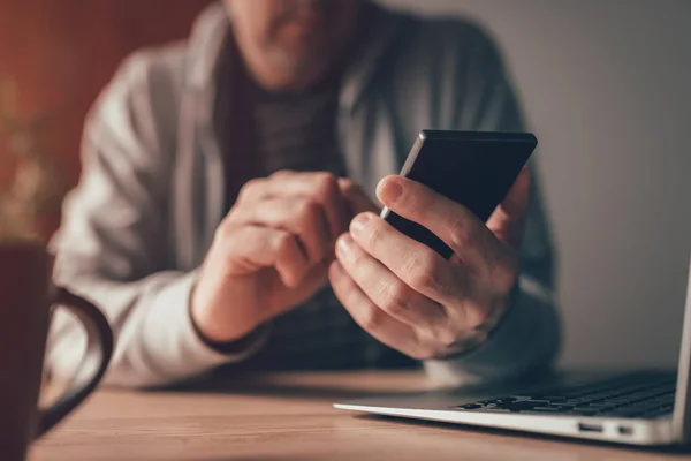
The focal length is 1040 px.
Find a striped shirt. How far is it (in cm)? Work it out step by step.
Location: (298, 151)
Opposite edges: (232, 47), (328, 368)
Size in the image = sqrt((328 - 232)^2 + (368 - 47)^2) = 335 px
True size: about 40.0 cm
Distance = focal length * true size / size in the image = 1040 * 40.0 / 335 = 124.2 cm
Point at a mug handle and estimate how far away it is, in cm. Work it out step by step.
Location: (90, 357)
Opposite edges: (44, 433), (93, 305)
Size in the image = sqrt((93 - 44)^2 + (433 - 305)^2) = 137 px
True size: about 7.9 cm
Distance = focal length * true size / size in the image = 1040 * 7.9 / 137 = 60.0 cm
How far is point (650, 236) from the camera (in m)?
1.35
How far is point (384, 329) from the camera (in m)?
0.81
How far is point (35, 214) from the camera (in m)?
1.34
